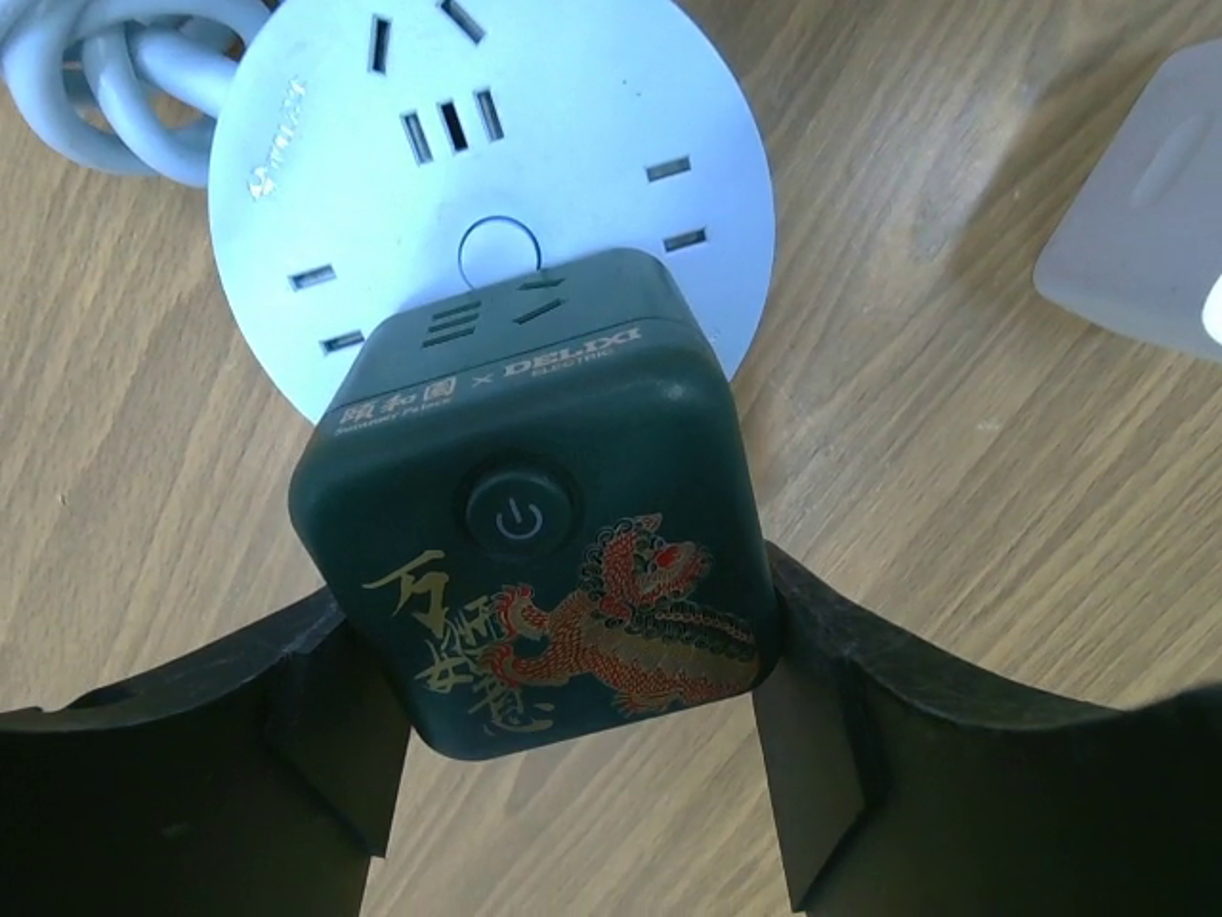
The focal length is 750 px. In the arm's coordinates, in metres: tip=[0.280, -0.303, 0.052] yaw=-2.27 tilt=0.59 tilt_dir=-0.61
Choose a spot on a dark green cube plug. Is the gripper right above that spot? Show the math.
Dark green cube plug: pixel (524, 505)
Spot straight below the gripper: (587, 550)
Error right in the image ~ -0.001 m
Error up in the image ~ 0.029 m
Image right, in the arm's axes = (cos(yaw), sin(yaw)) = (cos(-2.27), sin(-2.27)) = (-0.644, -0.765)
Image up, in the arm's axes = (-sin(yaw), cos(yaw)) = (0.765, -0.644)
Move = error right * image right + error up * image up = -0.001 * (-0.644, -0.765) + 0.029 * (0.765, -0.644) = (0.023, -0.018) m
Target = tip + move = (0.280, -0.303) + (0.023, -0.018) = (0.303, -0.321) m
Distance to move = sqrt(0.023**2 + (-0.018)**2) = 0.029 m
Lined up (within 0.02 m)? 0.029 >= 0.02, so no
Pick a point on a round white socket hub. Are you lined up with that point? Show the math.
Round white socket hub: pixel (417, 151)
Spot straight below the gripper: (587, 550)
Error right in the image ~ -0.025 m
Error up in the image ~ 0.073 m
Image right, in the arm's axes = (cos(yaw), sin(yaw)) = (cos(-2.27), sin(-2.27)) = (-0.644, -0.765)
Image up, in the arm's axes = (-sin(yaw), cos(yaw)) = (0.765, -0.644)
Move = error right * image right + error up * image up = -0.025 * (-0.644, -0.765) + 0.073 * (0.765, -0.644) = (0.072, -0.028) m
Target = tip + move = (0.280, -0.303) + (0.072, -0.028) = (0.352, -0.331) m
Distance to move = sqrt(0.072**2 + (-0.028)**2) = 0.077 m
Lined up (within 0.02 m)? 0.077 >= 0.02, so no
